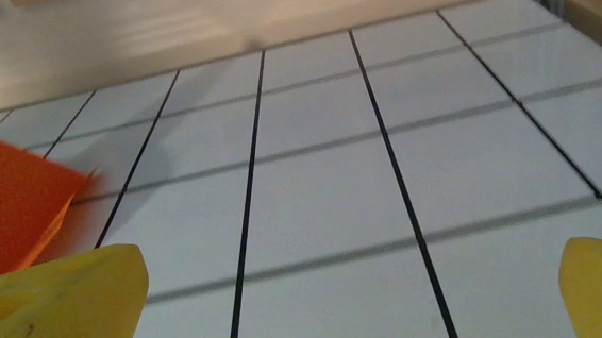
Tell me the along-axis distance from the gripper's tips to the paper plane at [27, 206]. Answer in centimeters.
15.2

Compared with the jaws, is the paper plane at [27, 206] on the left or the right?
left

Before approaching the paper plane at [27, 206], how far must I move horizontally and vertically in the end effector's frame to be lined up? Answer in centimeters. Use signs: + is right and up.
[-21.3, -11.1]

